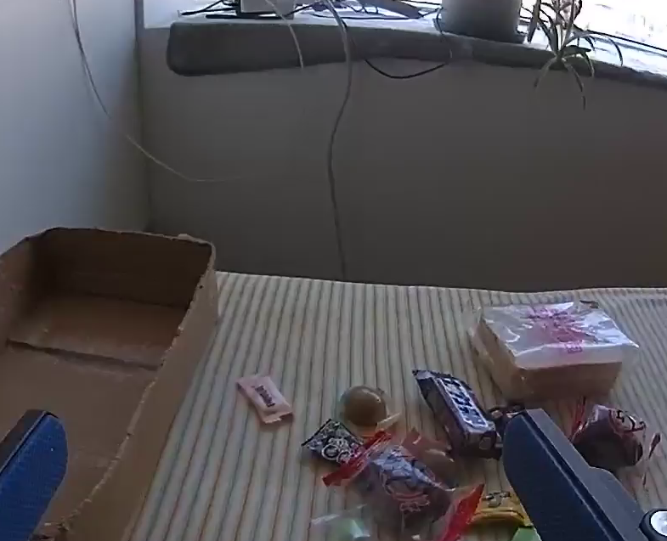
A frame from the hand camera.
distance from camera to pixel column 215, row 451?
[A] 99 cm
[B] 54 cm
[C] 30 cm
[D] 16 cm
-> C
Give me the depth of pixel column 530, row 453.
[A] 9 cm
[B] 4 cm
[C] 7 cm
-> A
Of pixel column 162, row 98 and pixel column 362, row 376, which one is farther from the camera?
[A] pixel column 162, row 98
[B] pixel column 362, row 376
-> A
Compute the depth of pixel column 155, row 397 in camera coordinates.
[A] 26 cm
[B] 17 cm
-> A
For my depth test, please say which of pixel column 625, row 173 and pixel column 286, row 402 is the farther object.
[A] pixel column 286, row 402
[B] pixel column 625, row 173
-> B
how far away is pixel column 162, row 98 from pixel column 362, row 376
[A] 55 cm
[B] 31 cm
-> A
